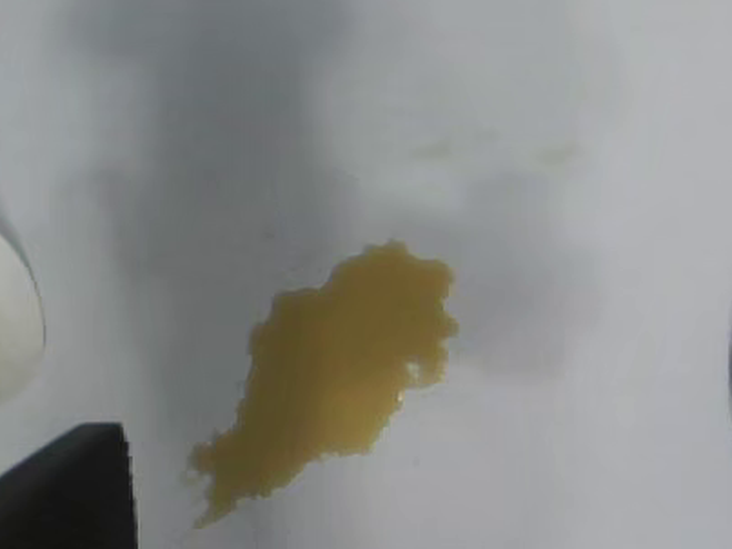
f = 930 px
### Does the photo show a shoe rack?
no

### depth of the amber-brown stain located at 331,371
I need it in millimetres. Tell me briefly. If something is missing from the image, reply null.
In this image, the depth of the amber-brown stain located at 331,371 is roughly 313 mm.

